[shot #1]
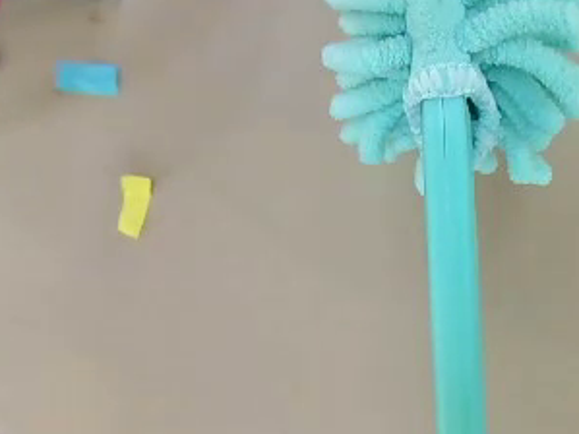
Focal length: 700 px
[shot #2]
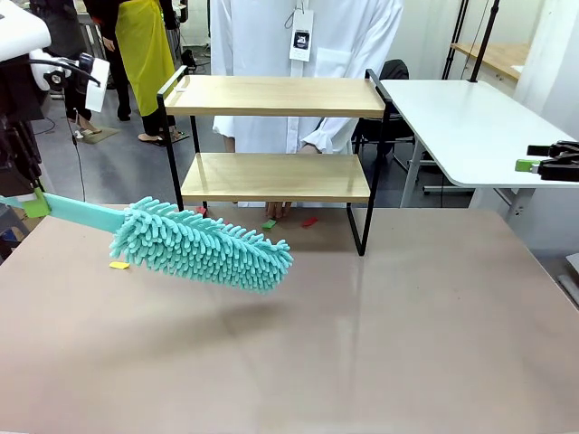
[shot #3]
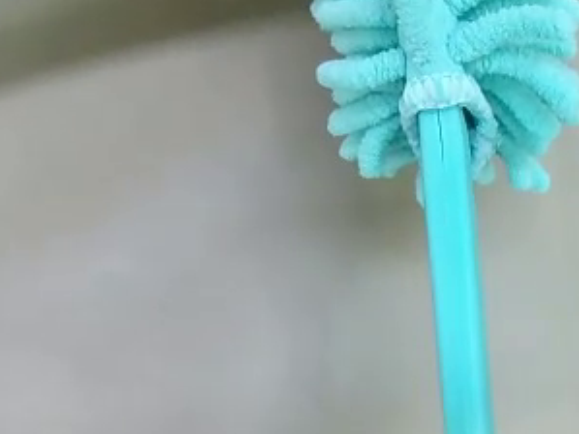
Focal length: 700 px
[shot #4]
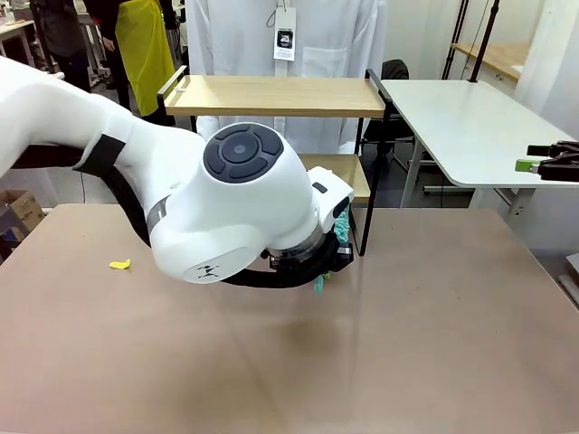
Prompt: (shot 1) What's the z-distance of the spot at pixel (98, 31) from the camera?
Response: It's about 18.4 inches away.

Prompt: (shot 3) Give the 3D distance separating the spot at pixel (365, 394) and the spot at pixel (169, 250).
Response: It's about 3.7 inches.

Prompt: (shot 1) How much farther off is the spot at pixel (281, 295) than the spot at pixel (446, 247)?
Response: The gap is 13.7 inches.

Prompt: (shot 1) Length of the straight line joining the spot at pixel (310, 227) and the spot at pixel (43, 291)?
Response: Close to 8.9 inches.

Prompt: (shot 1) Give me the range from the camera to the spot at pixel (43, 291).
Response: About 21.0 inches from the camera.

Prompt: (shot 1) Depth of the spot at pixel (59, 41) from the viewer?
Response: Around 18.8 inches.

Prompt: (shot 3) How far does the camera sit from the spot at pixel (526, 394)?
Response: 10.3 inches from the camera.

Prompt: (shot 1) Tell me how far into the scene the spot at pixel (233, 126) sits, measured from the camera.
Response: The camera is 18.0 inches from the spot at pixel (233, 126).

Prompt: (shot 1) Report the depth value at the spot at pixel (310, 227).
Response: The spot at pixel (310, 227) sits about 18.2 inches away.

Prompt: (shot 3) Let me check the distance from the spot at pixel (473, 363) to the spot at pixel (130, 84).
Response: My estimate is 8.5 inches.

